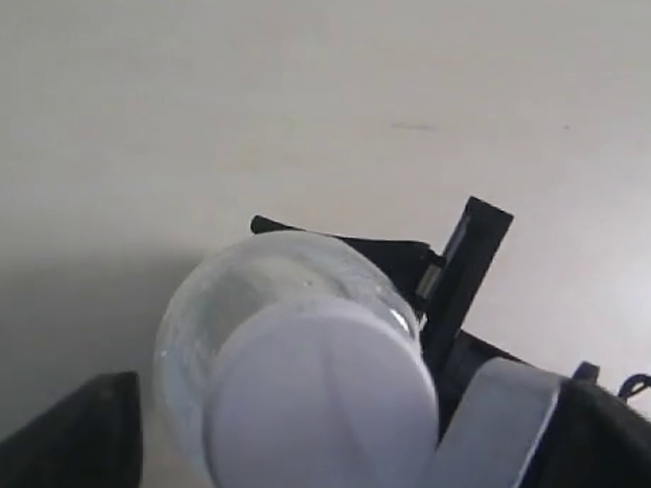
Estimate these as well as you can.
So how far away from us is the spot at pixel (484, 55) in this picture?
421 millimetres
How far off is the bottle cap located at (320, 423) from whoever took this picture?
118 millimetres
which is nearer, the spot at pixel (30, 389) or the spot at pixel (387, 201)
The spot at pixel (30, 389)
Quick check: how far is the spot at pixel (375, 409) from the bottle cap located at (320, 423)?
10 millimetres
Is the spot at pixel (534, 335) less than 200 millimetres from the camera? Write 1 for yes and 0 for no.
0
